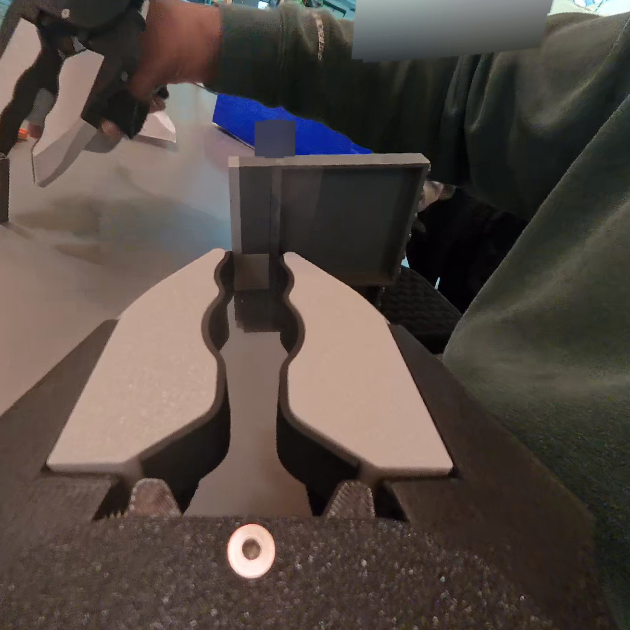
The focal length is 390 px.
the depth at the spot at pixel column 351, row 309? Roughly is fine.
Somewhere near 4in.
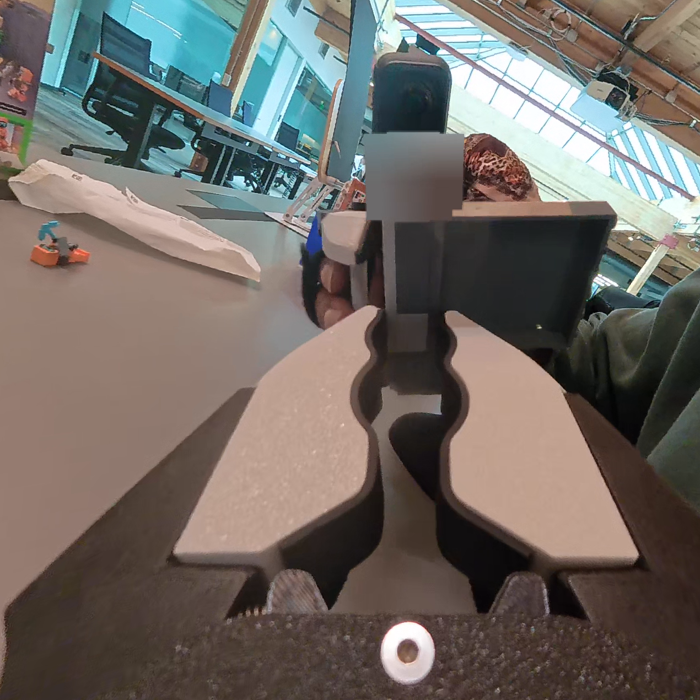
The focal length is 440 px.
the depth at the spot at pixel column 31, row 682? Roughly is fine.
Somewhere near 2in.
